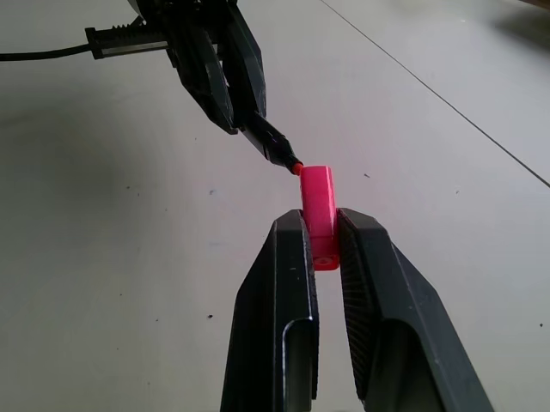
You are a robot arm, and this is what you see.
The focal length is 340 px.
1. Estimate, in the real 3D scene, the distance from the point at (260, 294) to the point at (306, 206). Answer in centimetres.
Around 4.0 cm
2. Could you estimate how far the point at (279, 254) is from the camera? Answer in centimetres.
Around 7.1 cm
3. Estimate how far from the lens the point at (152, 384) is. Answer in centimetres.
Around 14.9 cm
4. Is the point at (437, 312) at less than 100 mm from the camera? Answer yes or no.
Yes
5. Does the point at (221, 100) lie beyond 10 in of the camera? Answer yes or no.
No
